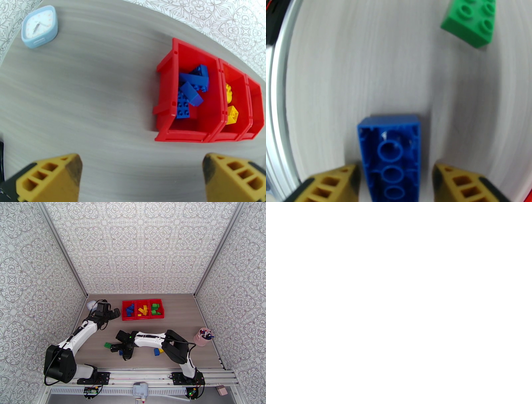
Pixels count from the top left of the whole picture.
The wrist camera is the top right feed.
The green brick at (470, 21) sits 6.1 cm from the camera.
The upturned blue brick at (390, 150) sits 7.6 cm from the camera.
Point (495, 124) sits 8.9 cm from the camera.
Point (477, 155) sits 9.3 cm from the camera.
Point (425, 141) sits 9.0 cm from the camera.
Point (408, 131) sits 7.5 cm from the camera.
